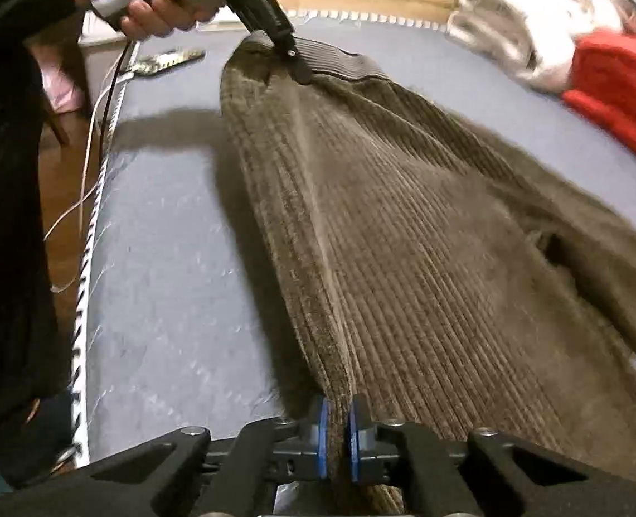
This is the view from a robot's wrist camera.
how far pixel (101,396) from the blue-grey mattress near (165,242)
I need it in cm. 13.0 centimetres
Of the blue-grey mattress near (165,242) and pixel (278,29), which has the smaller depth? the blue-grey mattress near (165,242)
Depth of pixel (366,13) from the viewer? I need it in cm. 125.5 centimetres
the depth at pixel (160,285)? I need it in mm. 260 millimetres
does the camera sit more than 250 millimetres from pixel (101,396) nope
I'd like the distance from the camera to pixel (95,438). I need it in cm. 17.6 centimetres
